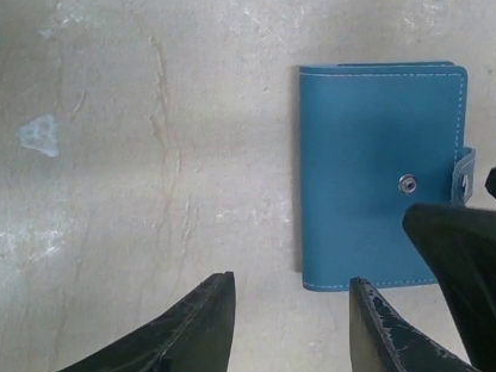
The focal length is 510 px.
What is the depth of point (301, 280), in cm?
26.2
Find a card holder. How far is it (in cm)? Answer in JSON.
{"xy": [385, 156], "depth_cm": 23.8}
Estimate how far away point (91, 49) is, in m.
0.21
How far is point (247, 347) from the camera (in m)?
0.27
